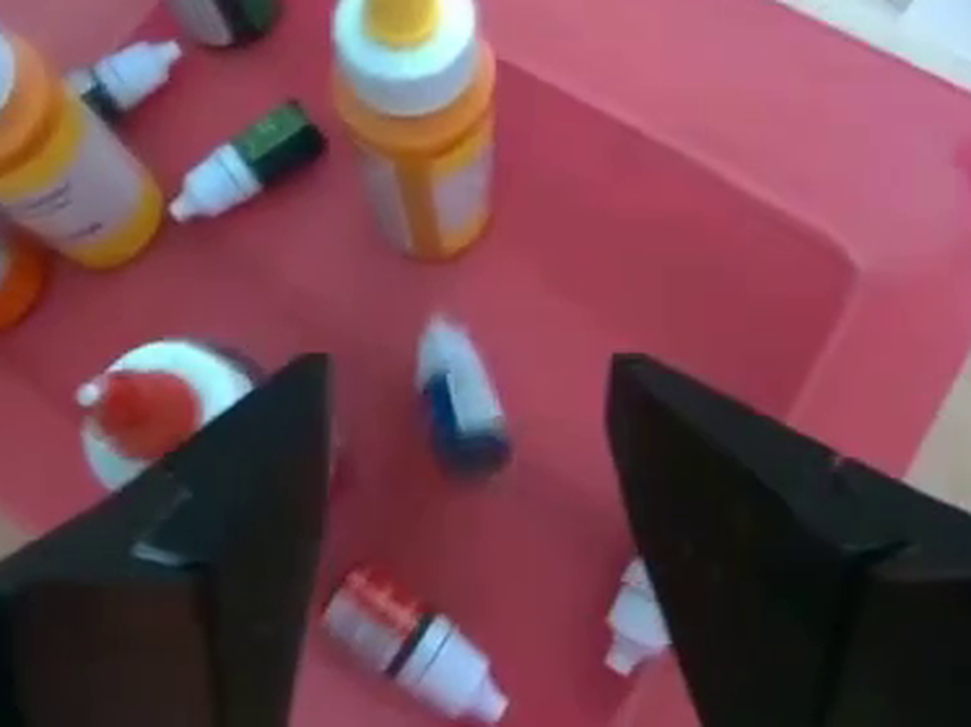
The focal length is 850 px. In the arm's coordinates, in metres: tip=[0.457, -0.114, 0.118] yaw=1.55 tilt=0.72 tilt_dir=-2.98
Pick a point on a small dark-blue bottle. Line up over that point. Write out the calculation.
Small dark-blue bottle: at (460, 403)
Spot straight below the gripper: (524, 484)
Error right in the image ≈ -0.015 m
Error up in the image ≈ 0.019 m
Image right, in the arm's axes = (cos(yaw), sin(yaw)) = (cos(1.55), sin(1.55)) = (0.021, 1.000)
Image up, in the arm's axes = (-sin(yaw), cos(yaw)) = (-1.000, 0.021)
Move = error right × image right + error up × image up = -0.015 × (0.021, 1.000) + 0.019 × (-1.000, 0.021) = (-0.019, -0.015) m
Target = tip + move = (0.457, -0.114) + (-0.019, -0.015) = (0.438, -0.129) m
Length of the move = √((-0.019)² + (-0.015)²) = 0.024 m
Lined up already (within 0.02 m)? 0.024 ≥ 0.02, so no
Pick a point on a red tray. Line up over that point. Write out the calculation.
Red tray: at (933, 183)
Spot straight below the gripper: (524, 484)
Error right in the image ≈ 0.104 m
Error up in the image ≈ 0.067 m
Image right, in the arm's axes = (cos(yaw), sin(yaw)) = (cos(1.55), sin(1.55)) = (0.021, 1.000)
Image up, in the arm's axes = (-sin(yaw), cos(yaw)) = (-1.000, 0.021)
Move = error right × image right + error up × image up = 0.104 × (0.021, 1.000) + 0.067 × (-1.000, 0.021) = (-0.065, 0.105) m
Target = tip + move = (0.457, -0.114) + (-0.065, 0.105) = (0.392, -0.009) m
Length of the move = √((-0.065)² + 0.105²) = 0.123 m
Lined up already (within 0.02 m)? 0.123 ≥ 0.02, so no
